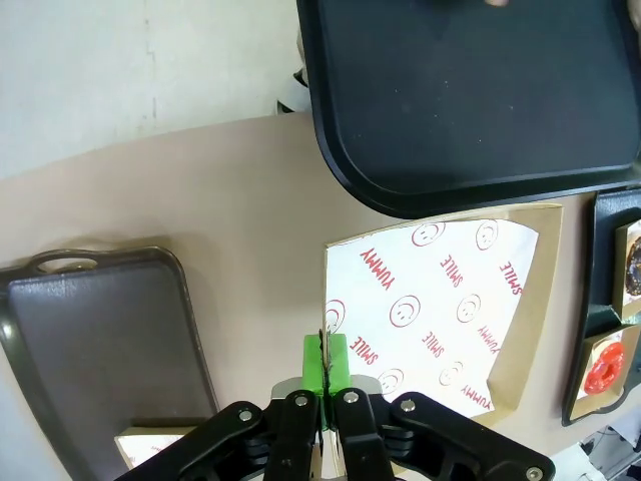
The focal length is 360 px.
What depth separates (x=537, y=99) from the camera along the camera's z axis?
0.20 meters

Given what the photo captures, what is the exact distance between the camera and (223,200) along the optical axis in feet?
1.11

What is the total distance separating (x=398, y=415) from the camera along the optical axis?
0.322 ft

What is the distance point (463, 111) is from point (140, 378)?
411 mm

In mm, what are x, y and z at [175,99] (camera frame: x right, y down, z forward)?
(-478, -484, 1072)

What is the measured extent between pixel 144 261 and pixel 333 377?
283 mm

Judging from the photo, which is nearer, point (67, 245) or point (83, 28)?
point (67, 245)

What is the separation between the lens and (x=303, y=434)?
89 mm

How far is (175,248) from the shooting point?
343 millimetres

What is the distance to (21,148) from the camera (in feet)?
3.33

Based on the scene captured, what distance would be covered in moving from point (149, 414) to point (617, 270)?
2.140 feet

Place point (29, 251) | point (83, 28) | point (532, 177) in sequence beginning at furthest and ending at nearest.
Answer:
1. point (83, 28)
2. point (29, 251)
3. point (532, 177)

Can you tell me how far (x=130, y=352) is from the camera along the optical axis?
35.7 centimetres

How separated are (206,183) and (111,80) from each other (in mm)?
1060

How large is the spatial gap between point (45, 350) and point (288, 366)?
0.31m

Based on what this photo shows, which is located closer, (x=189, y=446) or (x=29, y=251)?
(x=189, y=446)

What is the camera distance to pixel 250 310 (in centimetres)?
36.4

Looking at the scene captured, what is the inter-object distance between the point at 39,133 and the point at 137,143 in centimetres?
115.6

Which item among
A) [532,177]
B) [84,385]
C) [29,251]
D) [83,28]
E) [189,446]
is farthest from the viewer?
[83,28]

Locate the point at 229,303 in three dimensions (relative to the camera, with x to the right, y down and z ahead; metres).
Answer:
(-0.092, 0.059, 0.360)

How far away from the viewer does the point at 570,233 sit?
1.275 ft

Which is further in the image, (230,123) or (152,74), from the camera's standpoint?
(152,74)

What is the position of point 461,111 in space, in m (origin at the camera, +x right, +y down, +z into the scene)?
(0.086, -0.081, 0.199)
